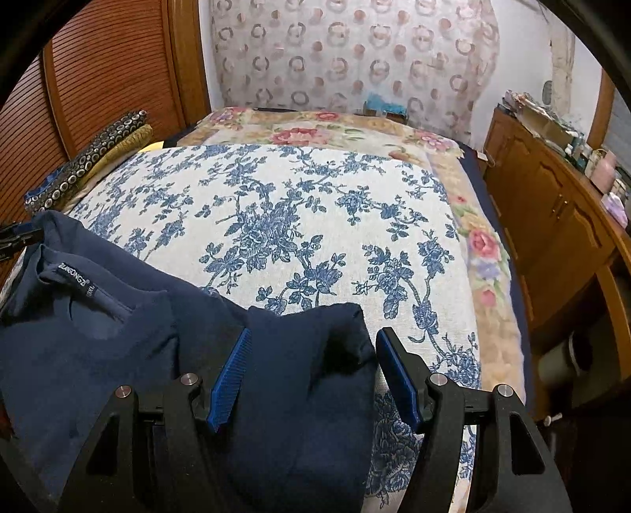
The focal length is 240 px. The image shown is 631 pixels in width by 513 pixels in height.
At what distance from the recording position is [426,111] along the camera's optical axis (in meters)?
1.421

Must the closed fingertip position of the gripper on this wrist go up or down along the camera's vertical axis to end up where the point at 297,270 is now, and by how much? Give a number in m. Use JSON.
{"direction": "up", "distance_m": 0.036}

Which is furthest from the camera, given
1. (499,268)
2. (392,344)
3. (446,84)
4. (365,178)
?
(446,84)

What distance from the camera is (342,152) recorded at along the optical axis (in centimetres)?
29.4

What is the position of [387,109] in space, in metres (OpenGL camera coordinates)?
(0.528, 1.144, -1.438)

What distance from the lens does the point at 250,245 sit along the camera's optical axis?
0.631 ft

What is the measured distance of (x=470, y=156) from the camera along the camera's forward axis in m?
1.009

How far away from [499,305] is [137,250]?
0.721 m

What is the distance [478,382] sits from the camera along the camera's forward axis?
0.124m

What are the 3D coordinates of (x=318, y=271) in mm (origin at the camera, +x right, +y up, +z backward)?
(3, -1, -178)

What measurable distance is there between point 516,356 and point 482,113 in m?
1.829

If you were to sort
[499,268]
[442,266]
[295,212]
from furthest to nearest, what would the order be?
1. [499,268]
2. [295,212]
3. [442,266]

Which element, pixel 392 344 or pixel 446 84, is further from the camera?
pixel 446 84

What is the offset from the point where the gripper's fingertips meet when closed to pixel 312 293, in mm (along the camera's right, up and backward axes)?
(-2, 21, -38)

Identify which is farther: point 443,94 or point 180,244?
point 443,94

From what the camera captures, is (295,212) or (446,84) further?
(446,84)

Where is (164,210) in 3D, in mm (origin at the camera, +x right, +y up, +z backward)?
(-164, 65, -228)

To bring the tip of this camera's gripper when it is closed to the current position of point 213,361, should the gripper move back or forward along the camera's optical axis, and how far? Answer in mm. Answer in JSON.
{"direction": "back", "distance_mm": 48}

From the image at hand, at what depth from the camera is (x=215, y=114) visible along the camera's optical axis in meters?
1.204

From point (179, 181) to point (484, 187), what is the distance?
111.5 centimetres

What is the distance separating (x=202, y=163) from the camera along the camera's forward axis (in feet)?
0.938

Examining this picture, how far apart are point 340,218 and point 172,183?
219 mm

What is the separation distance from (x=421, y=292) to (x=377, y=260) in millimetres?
42

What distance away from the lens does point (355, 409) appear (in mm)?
106

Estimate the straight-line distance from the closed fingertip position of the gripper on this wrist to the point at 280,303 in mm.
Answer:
43

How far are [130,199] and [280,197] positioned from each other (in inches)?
8.60

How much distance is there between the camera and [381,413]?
0.112m
